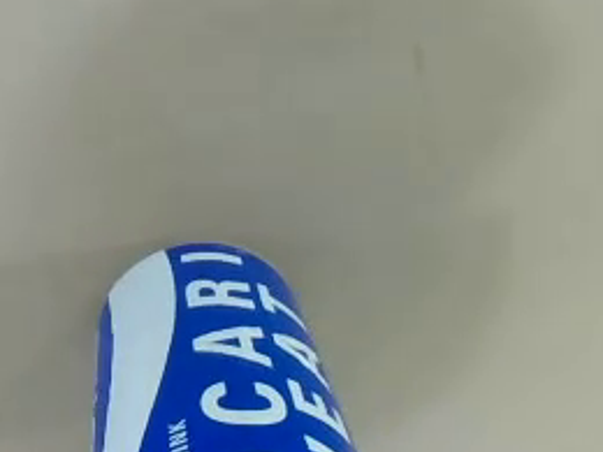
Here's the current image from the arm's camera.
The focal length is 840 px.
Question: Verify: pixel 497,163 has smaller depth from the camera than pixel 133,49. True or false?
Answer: False

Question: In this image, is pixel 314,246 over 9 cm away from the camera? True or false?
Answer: True

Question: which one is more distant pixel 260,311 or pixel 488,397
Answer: Pixel 488,397

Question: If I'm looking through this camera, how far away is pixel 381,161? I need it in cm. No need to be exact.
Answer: Around 21 cm

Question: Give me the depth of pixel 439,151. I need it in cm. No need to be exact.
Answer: Around 21 cm

